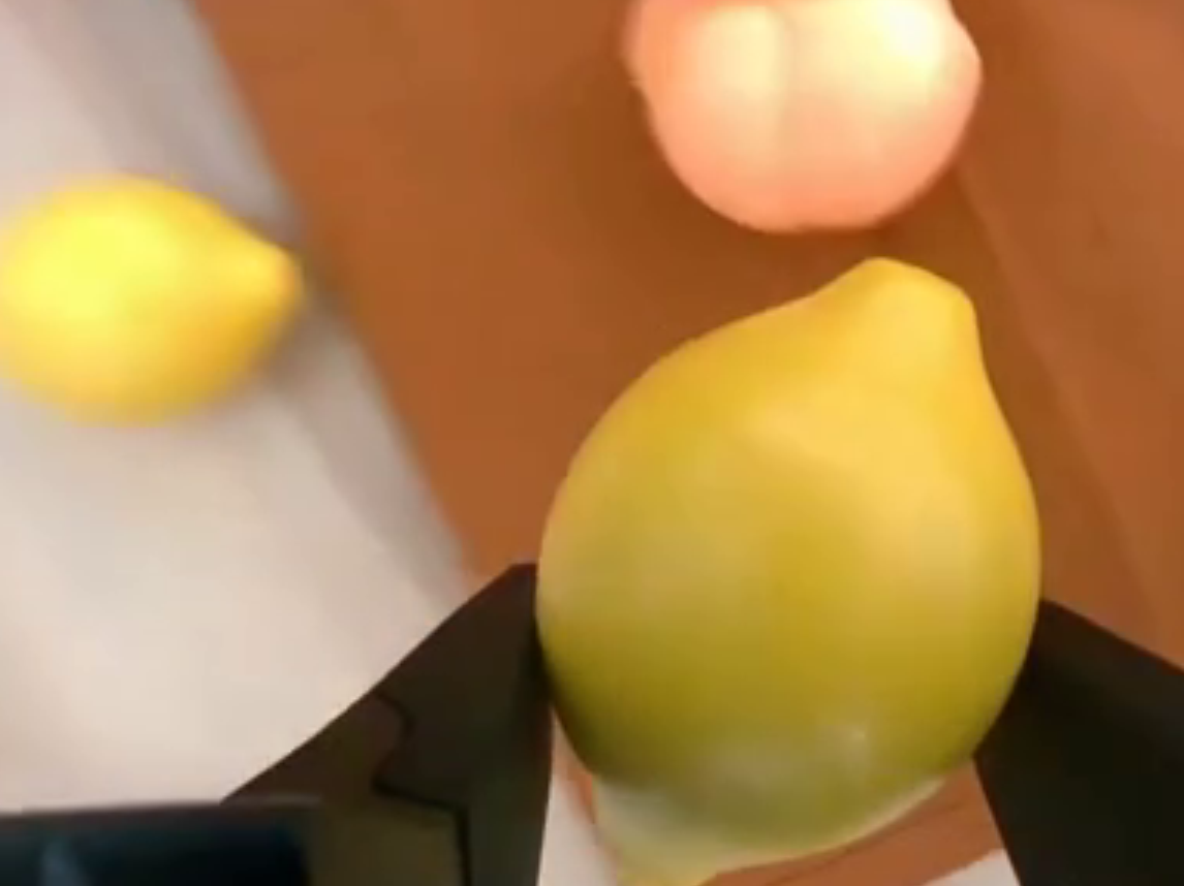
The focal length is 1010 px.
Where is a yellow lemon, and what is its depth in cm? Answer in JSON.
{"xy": [788, 611], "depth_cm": 7.7}
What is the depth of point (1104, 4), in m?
0.184
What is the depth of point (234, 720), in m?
0.218
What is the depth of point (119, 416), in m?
0.184
